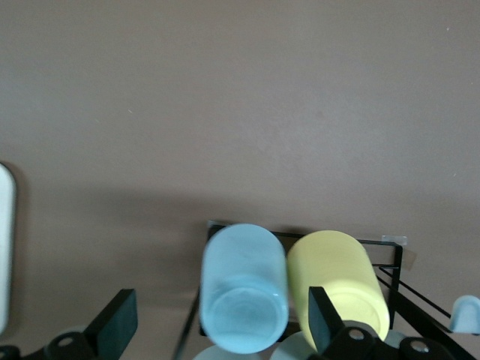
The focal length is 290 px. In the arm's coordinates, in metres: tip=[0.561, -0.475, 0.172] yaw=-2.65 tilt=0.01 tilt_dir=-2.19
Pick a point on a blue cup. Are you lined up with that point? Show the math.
Blue cup: at (245, 287)
Spot straight below the gripper: (225, 278)
Offset right in the picture ~ 0.012 m
Offset up in the picture ~ -0.004 m
Picture right, in the arm's axes = (cos(yaw), sin(yaw)) = (cos(-2.65), sin(-2.65)) = (-0.882, -0.472)
Picture up, in the arm's axes = (-sin(yaw), cos(yaw)) = (0.472, -0.882)
Move = offset right * picture right + offset up * picture up = 0.012 * (-0.882, -0.472) + (-0.004) * (0.472, -0.882) = (-0.012, -0.002) m
New position = tip + move = (0.561, -0.475) + (-0.012, -0.002) = (0.549, -0.477) m
Distance to move = sqrt((-0.012)**2 + (-0.002)**2) = 0.012 m
Lined up (within 0.02 m)? 0.012 < 0.02, so yes
